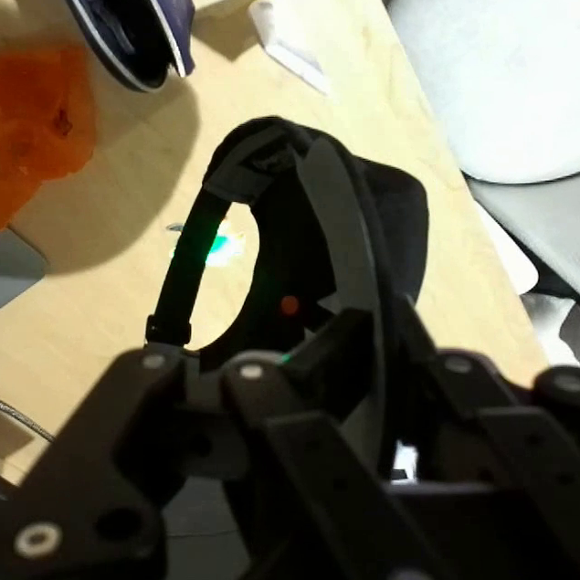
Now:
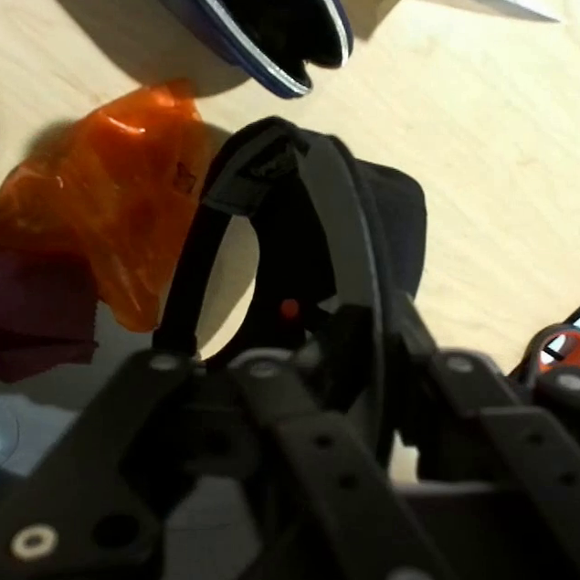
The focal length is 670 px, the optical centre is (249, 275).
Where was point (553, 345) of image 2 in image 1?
hidden
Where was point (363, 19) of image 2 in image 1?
[232, 45]
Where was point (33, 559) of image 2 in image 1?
on the gripper
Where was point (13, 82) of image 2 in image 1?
out of view
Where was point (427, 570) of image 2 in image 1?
on the gripper
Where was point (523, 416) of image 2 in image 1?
on the gripper
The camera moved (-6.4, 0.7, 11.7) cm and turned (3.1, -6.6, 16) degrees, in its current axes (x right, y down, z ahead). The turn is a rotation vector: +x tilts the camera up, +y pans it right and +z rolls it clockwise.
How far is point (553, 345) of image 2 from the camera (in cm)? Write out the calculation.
Same point in image 1: hidden, so can't triangulate
Depth ≈ 55.9 cm
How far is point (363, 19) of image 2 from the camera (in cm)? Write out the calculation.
Same point in image 1: (232, 45)
Lens distortion: small
With the camera's turn undone = (232, 45) rotated by (-3.1, 6.6, -16) degrees = (251, 87)
Disparity in x = 251 - 363 = -112 px
Pixels from centre = 251 - 249 = 2 px
Depth = (focal length × move right - pixels from centre × move ahead) / disparity = (670 × (-6.4) - 2 × 11.7) / (-112) = (-4288 - 23.4) / (-112) = -4311.4 / (-112) = 38.5 cm
